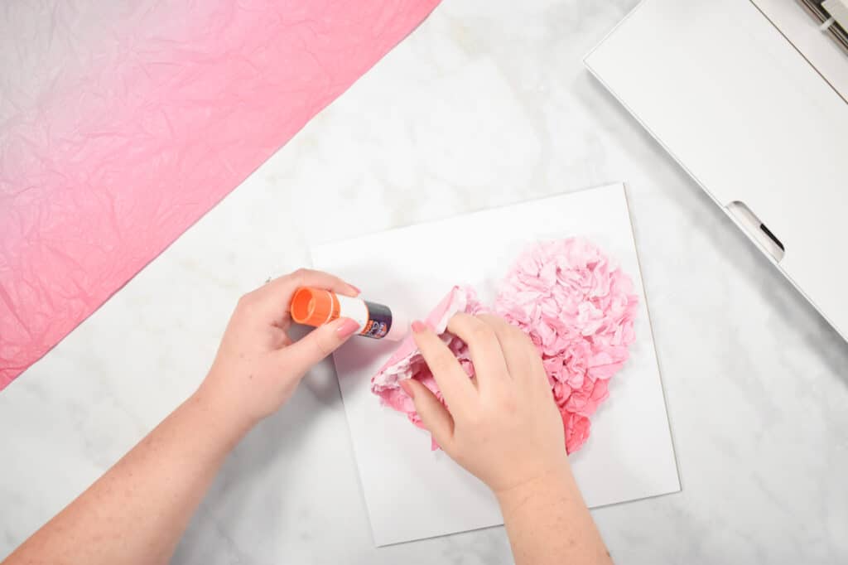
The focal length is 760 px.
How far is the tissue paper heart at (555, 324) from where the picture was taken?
58.0 cm
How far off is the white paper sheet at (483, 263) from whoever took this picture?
64.5 cm
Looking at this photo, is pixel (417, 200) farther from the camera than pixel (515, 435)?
yep
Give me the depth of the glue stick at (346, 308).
54.6 cm
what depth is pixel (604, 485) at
64.3 cm
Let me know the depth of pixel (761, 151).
58.2 cm
